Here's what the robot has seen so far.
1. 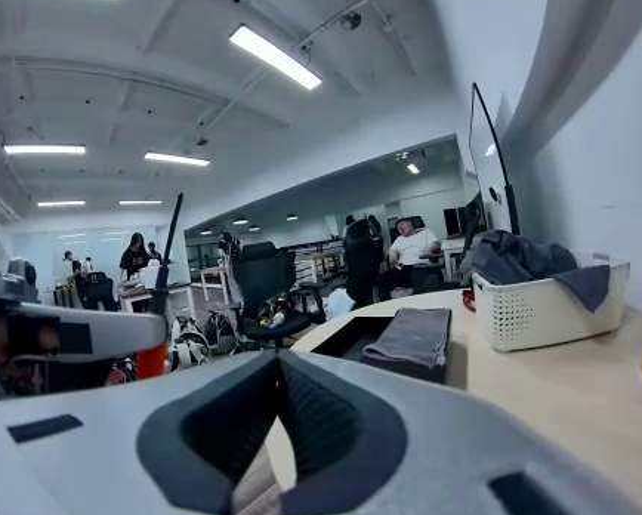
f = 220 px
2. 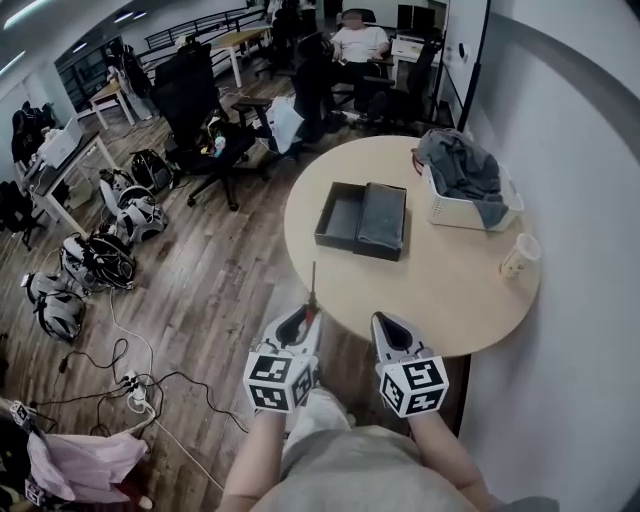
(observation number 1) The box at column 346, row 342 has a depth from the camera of 0.58m.
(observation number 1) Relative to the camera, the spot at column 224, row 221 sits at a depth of 5.33m.
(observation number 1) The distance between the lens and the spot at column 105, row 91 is 1.79m.
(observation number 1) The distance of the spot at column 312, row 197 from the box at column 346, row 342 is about 4.63m.
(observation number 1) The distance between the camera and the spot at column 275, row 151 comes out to 4.13m.
